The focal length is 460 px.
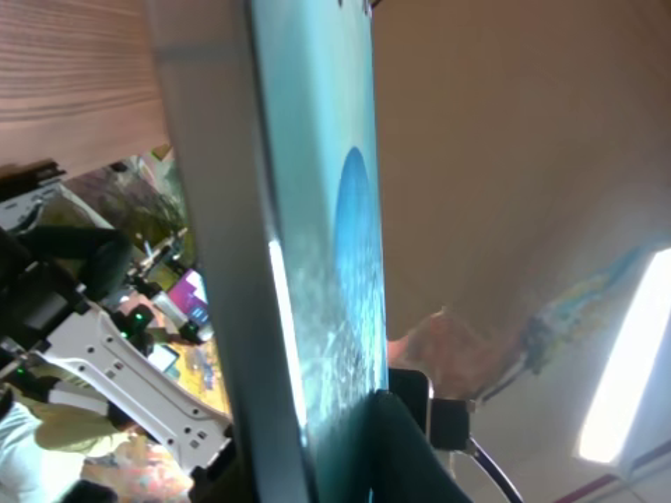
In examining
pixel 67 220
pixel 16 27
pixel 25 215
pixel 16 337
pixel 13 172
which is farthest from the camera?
pixel 67 220

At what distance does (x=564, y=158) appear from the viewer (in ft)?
2.671

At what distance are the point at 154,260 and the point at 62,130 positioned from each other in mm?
1819

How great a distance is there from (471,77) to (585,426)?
150.8 centimetres

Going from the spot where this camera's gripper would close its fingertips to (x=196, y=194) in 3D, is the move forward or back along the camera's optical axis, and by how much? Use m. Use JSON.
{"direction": "back", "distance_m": 0.049}

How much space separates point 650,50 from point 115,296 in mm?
1914

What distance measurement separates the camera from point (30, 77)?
0.387 meters

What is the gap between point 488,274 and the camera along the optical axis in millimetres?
939

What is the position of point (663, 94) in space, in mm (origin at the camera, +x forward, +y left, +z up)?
(729, -539, 258)

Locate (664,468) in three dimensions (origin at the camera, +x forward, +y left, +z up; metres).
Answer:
(1.885, -1.403, -0.927)

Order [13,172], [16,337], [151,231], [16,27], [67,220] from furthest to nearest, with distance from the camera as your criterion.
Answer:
[151,231] → [67,220] → [13,172] → [16,337] → [16,27]

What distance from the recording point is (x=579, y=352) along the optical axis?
2.186m

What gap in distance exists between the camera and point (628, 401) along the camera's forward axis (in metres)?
1.622

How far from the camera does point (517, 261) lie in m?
0.918

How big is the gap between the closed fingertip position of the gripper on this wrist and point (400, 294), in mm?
901

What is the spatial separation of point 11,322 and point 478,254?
2.557 ft

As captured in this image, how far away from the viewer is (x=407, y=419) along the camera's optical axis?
0.077 m

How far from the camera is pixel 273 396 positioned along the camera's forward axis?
2.00 inches

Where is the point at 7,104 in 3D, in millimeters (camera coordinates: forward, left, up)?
(391, 282, 127)

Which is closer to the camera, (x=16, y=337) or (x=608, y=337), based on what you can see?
(x=16, y=337)

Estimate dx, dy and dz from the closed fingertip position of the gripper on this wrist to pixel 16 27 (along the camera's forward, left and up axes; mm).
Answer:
(234, 232, 197)

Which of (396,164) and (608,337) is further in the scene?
(608,337)

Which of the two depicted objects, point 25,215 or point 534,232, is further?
point 534,232

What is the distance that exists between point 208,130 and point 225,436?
1.502 feet

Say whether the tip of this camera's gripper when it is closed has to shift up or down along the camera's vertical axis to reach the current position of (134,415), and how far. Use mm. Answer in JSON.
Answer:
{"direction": "down", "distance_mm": 123}

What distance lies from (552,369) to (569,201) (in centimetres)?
171.2

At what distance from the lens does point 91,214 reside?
2025 mm
